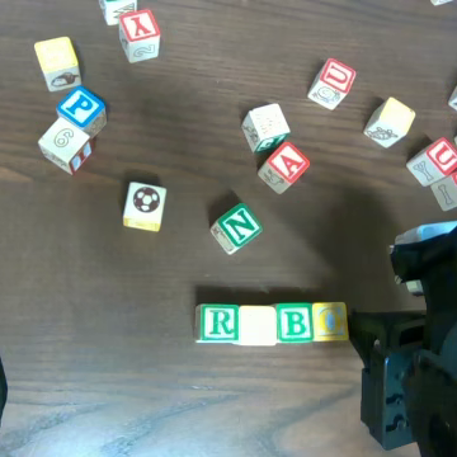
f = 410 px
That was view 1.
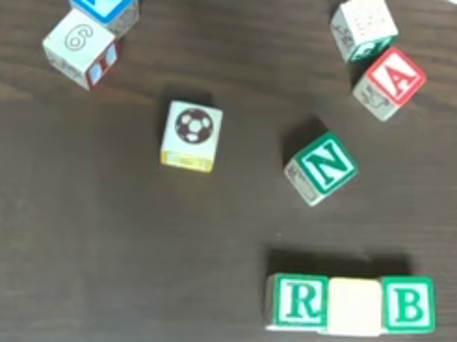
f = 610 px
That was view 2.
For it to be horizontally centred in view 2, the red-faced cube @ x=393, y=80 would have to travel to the left.
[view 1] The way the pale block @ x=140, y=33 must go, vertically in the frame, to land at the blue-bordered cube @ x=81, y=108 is down.
